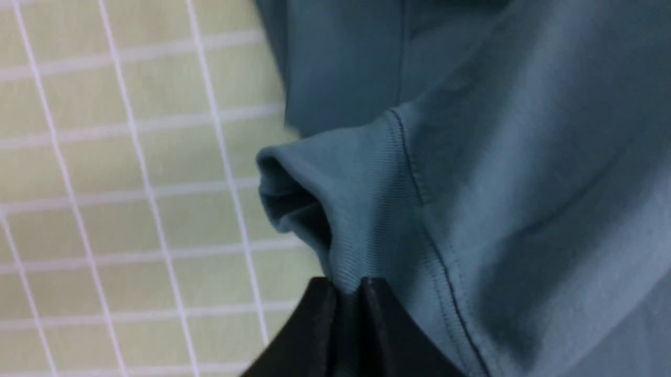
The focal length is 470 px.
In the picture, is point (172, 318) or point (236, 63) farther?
point (172, 318)

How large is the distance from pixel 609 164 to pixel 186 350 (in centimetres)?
24.5

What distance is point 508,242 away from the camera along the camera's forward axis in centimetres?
17.3

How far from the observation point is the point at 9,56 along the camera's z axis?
0.837 feet

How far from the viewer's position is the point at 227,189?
25.8 cm

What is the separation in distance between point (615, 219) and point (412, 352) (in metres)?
0.119

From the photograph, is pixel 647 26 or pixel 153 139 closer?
pixel 647 26

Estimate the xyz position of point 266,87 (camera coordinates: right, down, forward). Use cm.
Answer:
(-3.7, -5.5, 24.2)

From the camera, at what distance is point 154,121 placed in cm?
25.4

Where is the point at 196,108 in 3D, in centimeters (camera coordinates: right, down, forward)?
(-7.4, -4.5, 24.9)

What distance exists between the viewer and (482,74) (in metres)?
0.170

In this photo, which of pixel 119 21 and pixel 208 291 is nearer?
pixel 119 21

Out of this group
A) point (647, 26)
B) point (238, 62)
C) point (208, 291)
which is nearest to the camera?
point (647, 26)

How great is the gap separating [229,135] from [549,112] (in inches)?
6.14

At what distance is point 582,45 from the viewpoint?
0.163 metres

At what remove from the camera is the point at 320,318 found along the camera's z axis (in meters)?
0.093

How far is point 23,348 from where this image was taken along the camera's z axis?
301 mm

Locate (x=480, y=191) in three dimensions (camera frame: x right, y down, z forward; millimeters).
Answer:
(51, -1, 167)

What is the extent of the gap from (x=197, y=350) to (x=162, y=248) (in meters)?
0.066

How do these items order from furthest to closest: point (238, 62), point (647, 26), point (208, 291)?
1. point (208, 291)
2. point (238, 62)
3. point (647, 26)

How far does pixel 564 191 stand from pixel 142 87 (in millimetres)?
208

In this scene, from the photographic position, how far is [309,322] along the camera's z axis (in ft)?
0.301

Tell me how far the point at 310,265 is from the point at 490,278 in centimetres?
11.5
